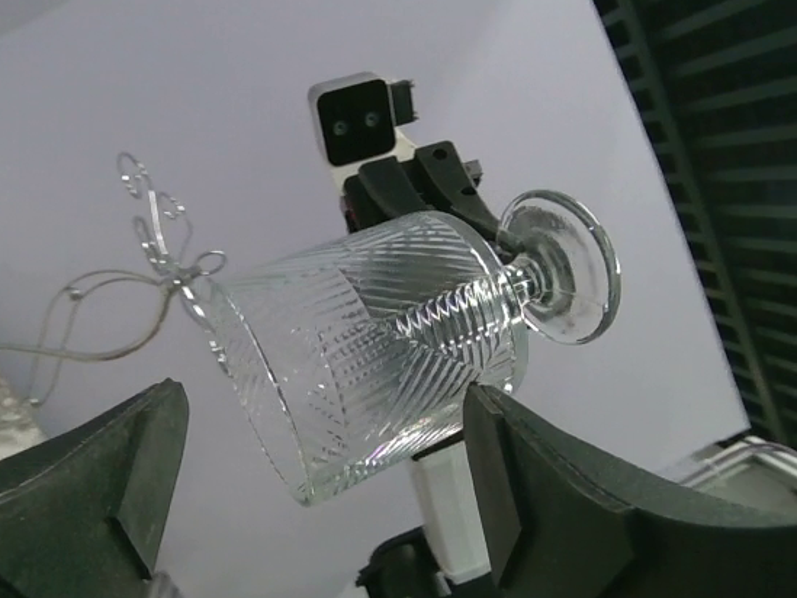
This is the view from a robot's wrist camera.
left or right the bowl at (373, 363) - right
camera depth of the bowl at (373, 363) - 134 mm
